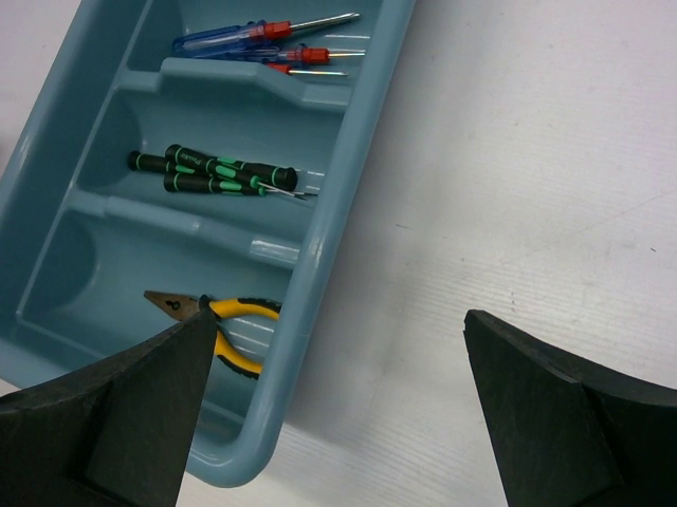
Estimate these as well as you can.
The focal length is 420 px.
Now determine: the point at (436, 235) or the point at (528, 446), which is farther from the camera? The point at (436, 235).
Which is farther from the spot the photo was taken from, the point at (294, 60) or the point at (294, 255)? The point at (294, 60).
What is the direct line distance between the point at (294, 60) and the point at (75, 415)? 355 mm.
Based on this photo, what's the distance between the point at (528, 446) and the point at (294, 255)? 200 mm.
